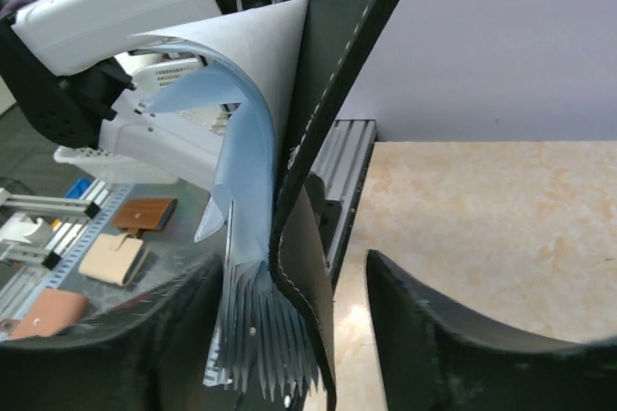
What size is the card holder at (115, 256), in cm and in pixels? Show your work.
Real size: about 8.7 cm
Opposite edges: (104, 281), (125, 233)
Size in the image = sqrt((125 - 104)^2 + (281 - 233)^2) = 52 px
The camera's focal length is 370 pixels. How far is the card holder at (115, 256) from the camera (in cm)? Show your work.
Distance from the camera = focal length * real size / size in the image = 370 * 8.7 / 52 = 61.9 cm
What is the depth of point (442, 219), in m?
0.530
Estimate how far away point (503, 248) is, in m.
0.477
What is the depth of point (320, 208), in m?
0.589
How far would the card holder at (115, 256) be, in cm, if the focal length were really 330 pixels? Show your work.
Distance from the camera = focal length * real size / size in the image = 330 * 8.7 / 52 = 55.2 cm
